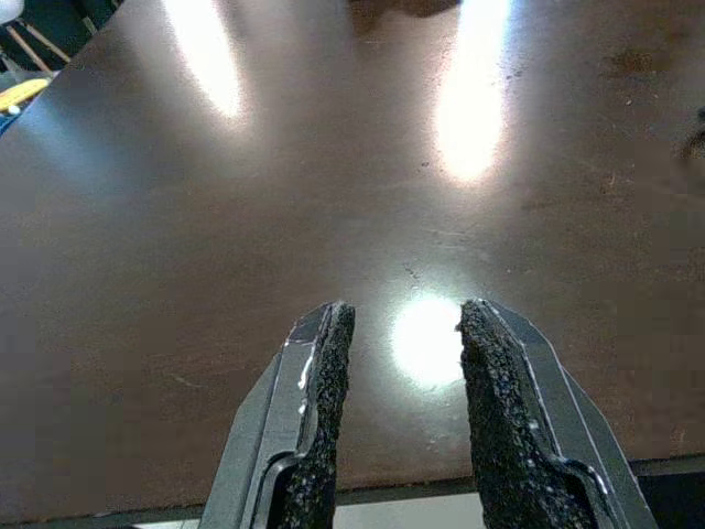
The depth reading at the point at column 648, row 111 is 228 millimeters.
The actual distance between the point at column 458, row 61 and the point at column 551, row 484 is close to 297 millimeters.
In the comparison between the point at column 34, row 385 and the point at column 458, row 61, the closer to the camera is the point at column 34, row 385.
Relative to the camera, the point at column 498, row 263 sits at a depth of 183 millimeters.
